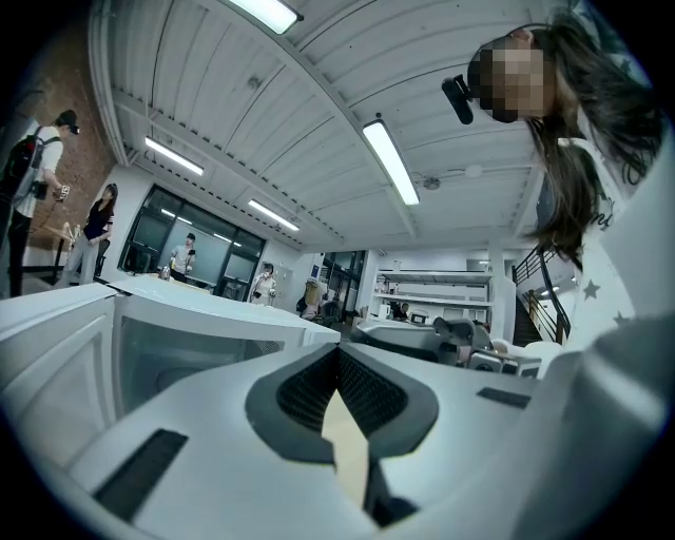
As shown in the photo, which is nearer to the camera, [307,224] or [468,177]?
[468,177]

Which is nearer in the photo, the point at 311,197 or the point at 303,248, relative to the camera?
the point at 311,197

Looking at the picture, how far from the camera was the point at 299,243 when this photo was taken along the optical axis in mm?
4580

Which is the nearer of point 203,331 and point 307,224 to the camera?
point 203,331

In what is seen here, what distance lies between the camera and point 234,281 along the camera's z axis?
3.650 meters

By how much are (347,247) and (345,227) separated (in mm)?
596

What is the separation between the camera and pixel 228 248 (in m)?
3.499

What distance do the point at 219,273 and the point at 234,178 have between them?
2.282 m

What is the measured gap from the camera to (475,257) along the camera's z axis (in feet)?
10.219

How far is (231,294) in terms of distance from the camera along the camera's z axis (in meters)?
3.605

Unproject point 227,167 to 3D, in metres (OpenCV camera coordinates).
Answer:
(-1.691, -1.547, 1.910)

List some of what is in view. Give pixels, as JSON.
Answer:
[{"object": "white ceiling", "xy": [315, 95]}]

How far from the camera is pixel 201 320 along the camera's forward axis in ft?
0.623

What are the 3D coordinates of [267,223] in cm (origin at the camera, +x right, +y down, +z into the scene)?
(-180.1, -115.1, 380.5)

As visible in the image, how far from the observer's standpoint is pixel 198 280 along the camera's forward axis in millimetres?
3042

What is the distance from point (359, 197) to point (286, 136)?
4.624 ft

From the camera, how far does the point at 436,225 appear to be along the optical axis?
8.727 ft

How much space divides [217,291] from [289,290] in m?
1.868
